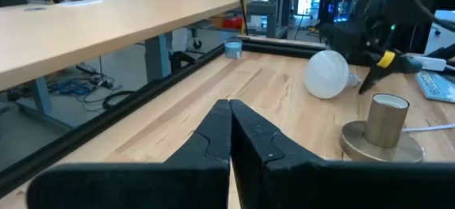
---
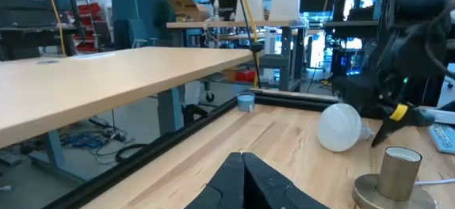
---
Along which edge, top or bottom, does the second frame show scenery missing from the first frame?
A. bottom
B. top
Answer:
B.
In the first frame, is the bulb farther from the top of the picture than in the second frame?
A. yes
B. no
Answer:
B.
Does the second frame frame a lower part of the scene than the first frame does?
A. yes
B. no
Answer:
B.
